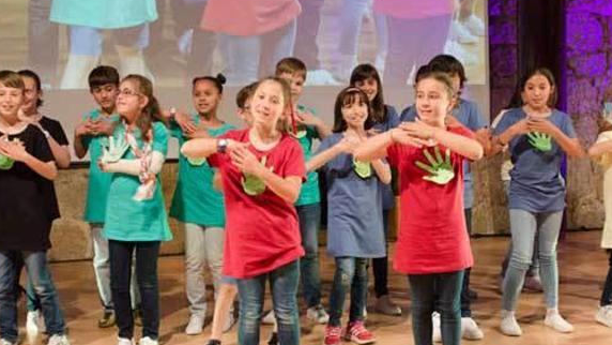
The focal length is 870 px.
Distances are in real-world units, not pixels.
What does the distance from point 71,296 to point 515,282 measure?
2.51 meters

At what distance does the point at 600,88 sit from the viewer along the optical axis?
708cm

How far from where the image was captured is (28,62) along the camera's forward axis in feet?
19.0

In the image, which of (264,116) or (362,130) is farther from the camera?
(362,130)

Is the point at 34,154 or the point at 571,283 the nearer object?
the point at 34,154

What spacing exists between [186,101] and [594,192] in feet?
11.2

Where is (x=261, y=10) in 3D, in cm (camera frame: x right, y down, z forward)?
(-31, -114, 610)

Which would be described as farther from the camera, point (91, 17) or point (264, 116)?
point (91, 17)

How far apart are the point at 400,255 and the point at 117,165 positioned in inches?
49.9

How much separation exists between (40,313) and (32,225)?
77 centimetres

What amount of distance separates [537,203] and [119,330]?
191cm

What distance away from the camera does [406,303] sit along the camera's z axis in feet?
15.0

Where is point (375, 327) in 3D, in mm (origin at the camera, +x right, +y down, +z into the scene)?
(325, 727, 4084)

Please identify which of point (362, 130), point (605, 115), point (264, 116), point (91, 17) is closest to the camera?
point (264, 116)

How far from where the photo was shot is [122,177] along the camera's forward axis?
3.66 meters

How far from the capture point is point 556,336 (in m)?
3.82

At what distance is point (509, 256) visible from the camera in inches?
167

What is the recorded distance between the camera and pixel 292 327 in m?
3.11

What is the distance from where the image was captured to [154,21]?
5.98 m

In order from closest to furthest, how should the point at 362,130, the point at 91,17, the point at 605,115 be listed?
the point at 362,130, the point at 605,115, the point at 91,17

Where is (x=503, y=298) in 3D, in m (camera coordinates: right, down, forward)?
(0.89, 0.57, 3.89)

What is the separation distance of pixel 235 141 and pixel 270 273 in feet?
1.60

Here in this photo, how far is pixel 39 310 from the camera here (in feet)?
13.9
